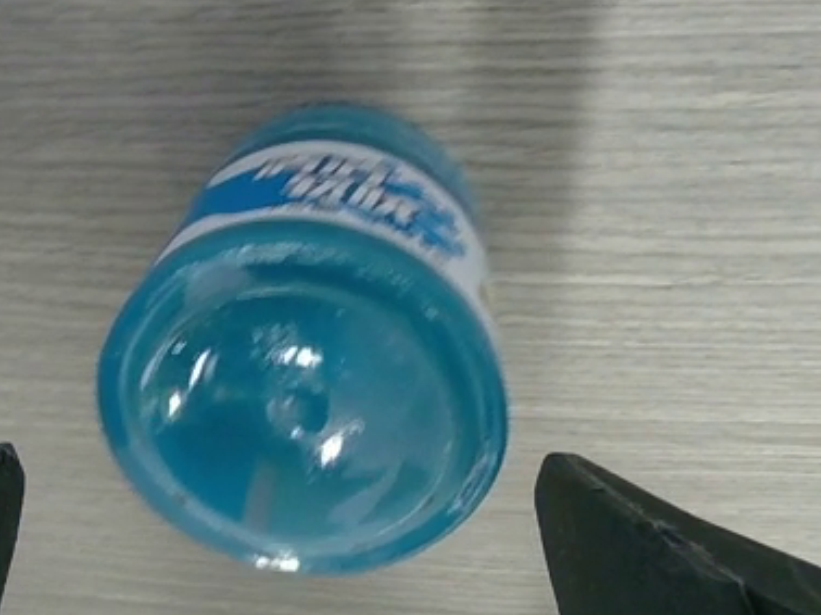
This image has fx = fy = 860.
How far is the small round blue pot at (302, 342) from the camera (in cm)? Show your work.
Real span: about 6.0 cm
Opposite edges: (98, 375), (486, 316)
Apparent span = sqrt((486 - 98)^2 + (375 - 316)^2) = 392 px
Depth = focal length * real span / apparent span = 860 * 6.0 / 392 = 13.2 cm
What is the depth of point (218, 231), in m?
0.122
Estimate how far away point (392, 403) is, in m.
0.129
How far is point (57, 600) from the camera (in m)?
0.268
